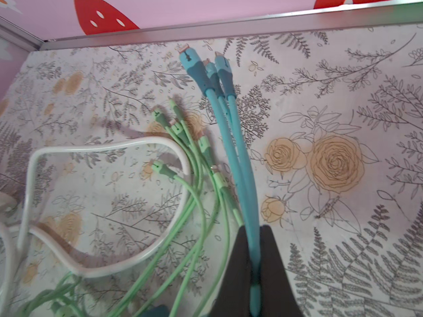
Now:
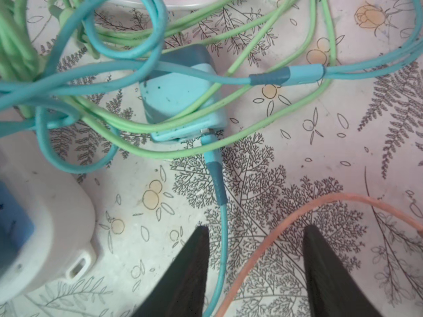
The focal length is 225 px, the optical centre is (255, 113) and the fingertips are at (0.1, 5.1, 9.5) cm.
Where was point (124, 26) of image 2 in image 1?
[105, 289]
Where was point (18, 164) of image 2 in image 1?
out of view
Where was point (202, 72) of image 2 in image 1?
out of view
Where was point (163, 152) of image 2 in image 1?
out of view
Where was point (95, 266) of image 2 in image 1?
out of view
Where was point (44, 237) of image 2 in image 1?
out of view
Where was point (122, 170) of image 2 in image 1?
out of view
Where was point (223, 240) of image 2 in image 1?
out of view
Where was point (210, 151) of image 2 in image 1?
out of view
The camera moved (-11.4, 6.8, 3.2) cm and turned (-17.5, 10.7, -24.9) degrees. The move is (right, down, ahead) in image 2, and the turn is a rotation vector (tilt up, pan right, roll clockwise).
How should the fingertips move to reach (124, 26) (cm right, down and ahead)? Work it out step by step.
Match in image 1: (105, 289)
Lens distortion: small
Corrected for the turn = (105, 289) rotated by (17.5, -10.7, 24.9) degrees = (12, 134)
Parallax in x = 12 - 124 = -112 px
Pixels from centre = 12 - 255 = -243 px
Depth = (focal length · move right - pixels from centre · move ahead) / parallax = (225 · (-11.4) - (-243) · 3.2) / (-112) = (-2565 - (-777.6)) / (-112) = -1787.4 / (-112) = 16.0 cm
Right of the camera ≈ -9.4 cm
Down from the camera ≈ -5.8 cm
From the fingertips = (right, down, depth) - fingertips = (-9.4, -5.8, 16.0) - (0.1, 5.1, 9.5) = (-9.5, -10.9, 6.5) cm
If I closed now, would that point be between the fingertips? no
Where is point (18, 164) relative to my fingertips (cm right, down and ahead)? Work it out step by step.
Match in image 1: out of view, so can't triangulate
Depth by eye ≈ 12.1 cm
Right of the camera ≈ -12.8 cm
Down from the camera ≈ 2.6 cm
From the fingertips = (right, down, depth) - fingertips = (-12.8, 2.6, 12.1) - (0.1, 5.1, 9.5) = (-12.9, -2.5, 2.6) cm
If I closed now, would that point be between the fingertips? no
